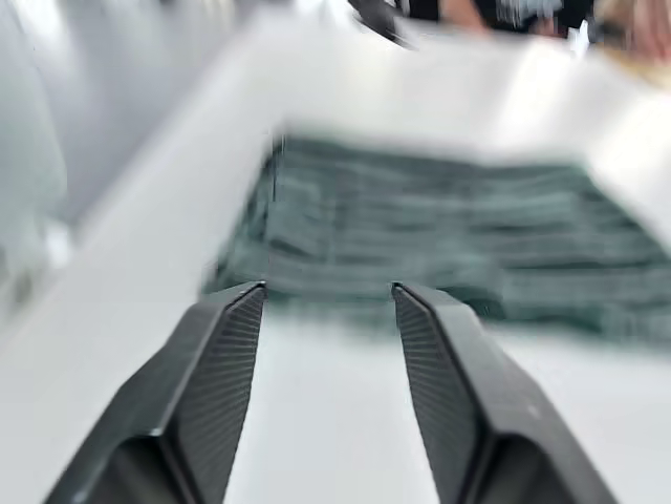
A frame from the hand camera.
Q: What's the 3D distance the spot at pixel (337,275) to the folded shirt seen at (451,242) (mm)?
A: 102
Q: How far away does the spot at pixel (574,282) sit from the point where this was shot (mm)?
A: 231
